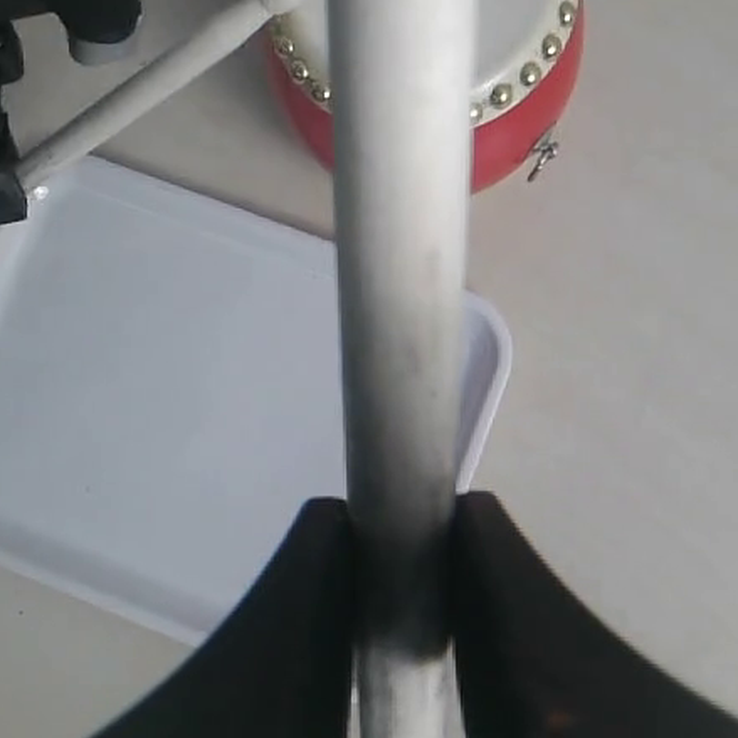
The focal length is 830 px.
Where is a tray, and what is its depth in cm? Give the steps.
Position in the image: (121, 429)
Endpoints: (67, 591), (228, 205)
Size in the image = sqrt((228 - 67)**2 + (591 - 205)**2) = 418 px
True size ~ 20.0 cm
Distance = focal length * true size / size in the image = 830 * 20.0 / 418 = 39.7 cm
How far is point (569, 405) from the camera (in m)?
0.395
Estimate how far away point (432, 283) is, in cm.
8.7
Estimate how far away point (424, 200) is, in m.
0.083
